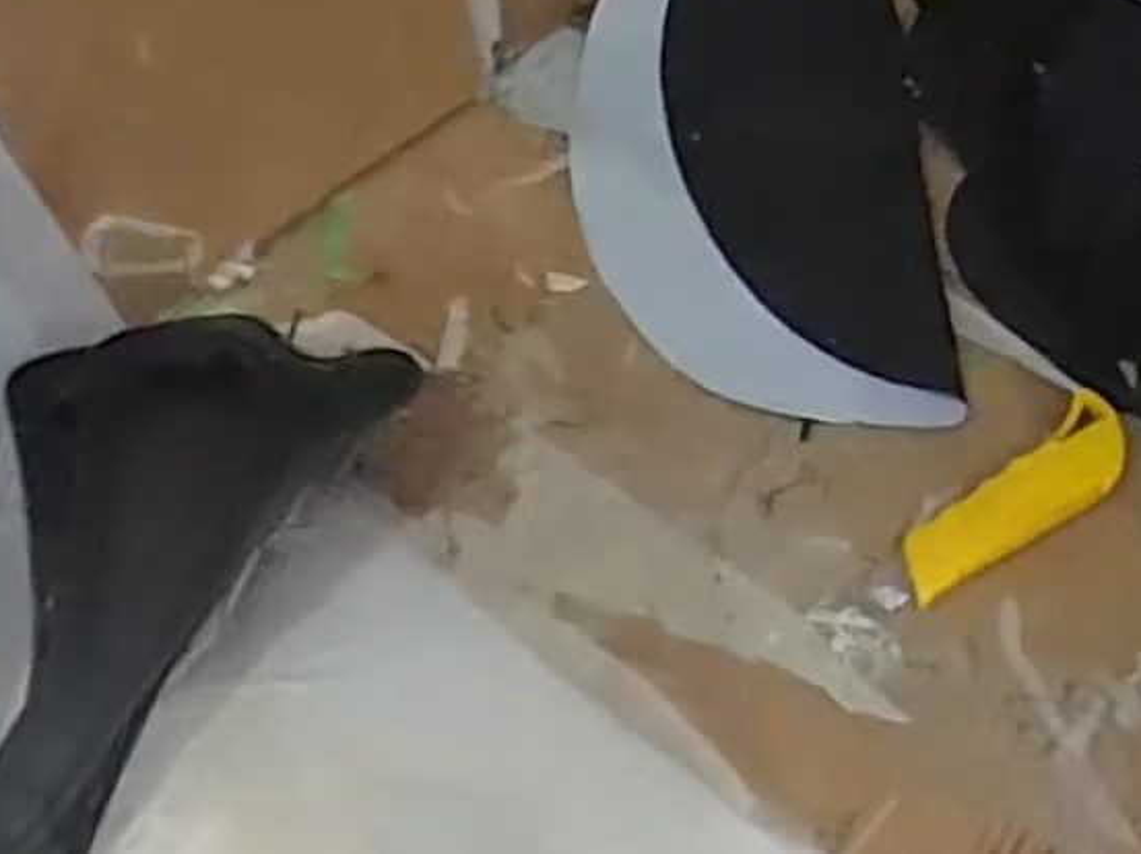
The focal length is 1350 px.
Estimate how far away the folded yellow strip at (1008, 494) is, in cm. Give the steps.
Edges: (913, 594), (1122, 419)
Actual size ≈ 12.3 cm
Size in pixels = √((1122 − 913)² + (594 − 419)²) = 273 px
Distance from the camera = focal length × actual size / size in pixels = 1350 × 12.3 / 273 = 60.8 cm
